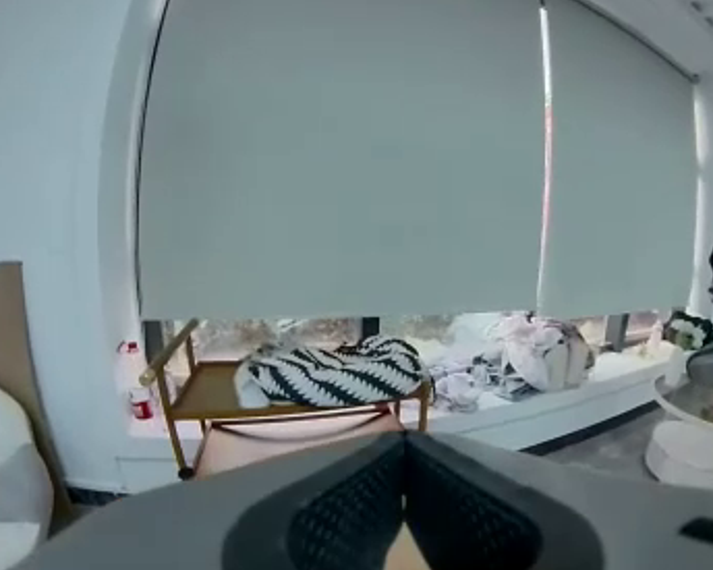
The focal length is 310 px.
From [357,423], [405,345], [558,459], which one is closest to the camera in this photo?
[405,345]

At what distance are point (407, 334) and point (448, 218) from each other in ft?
2.146

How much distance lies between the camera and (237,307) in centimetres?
115.9

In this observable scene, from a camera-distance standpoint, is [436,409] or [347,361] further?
[436,409]

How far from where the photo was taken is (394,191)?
3.853 feet

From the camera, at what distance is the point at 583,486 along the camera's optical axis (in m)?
0.059

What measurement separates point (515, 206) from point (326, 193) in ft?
2.719

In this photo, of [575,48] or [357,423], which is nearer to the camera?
[357,423]

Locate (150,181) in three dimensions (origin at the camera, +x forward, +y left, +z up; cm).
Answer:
(103.8, 76.2, 37.2)

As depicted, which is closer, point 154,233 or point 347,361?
point 347,361

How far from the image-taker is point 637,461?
3.666 ft

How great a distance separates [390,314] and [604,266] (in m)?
1.252

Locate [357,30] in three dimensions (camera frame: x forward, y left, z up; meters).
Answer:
(1.039, 0.025, 1.005)

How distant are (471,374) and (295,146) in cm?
125.9

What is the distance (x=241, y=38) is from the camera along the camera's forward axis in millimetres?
990

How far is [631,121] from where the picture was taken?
1.301 meters

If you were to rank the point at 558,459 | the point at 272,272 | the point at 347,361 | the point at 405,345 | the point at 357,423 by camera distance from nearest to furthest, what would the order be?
the point at 347,361 → the point at 405,345 → the point at 357,423 → the point at 272,272 → the point at 558,459

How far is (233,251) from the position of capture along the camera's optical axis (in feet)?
3.690

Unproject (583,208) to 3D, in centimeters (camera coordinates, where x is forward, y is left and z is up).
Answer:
(132.9, -115.3, 40.0)

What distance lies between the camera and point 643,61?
1.251 meters

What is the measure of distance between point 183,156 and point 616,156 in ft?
6.907

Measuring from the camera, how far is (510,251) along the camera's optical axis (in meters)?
1.299

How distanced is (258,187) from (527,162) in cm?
115.9
